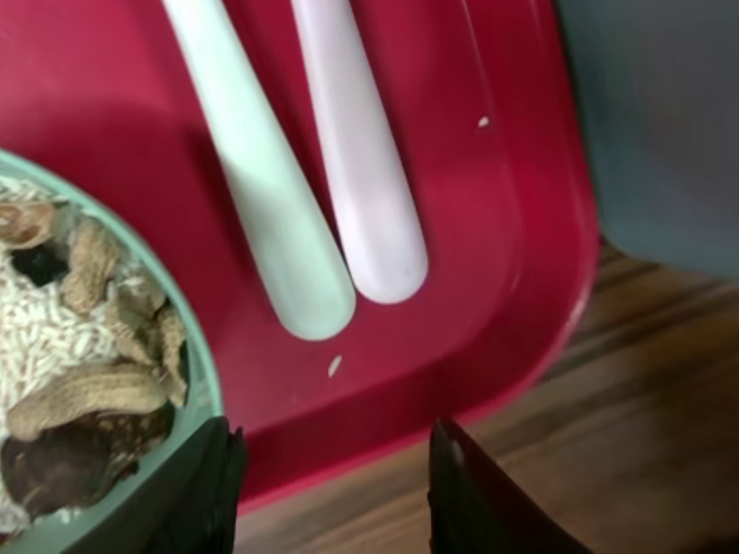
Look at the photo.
which way from the red tray at pixel [4, 46] are the jaws in the image, right or left? Answer: right
If the gripper moves 10cm straight forward, do its fingertips overshoot the position level with the red tray at pixel [4, 46]? Write 1 for yes and 0 for no. Answer: 1
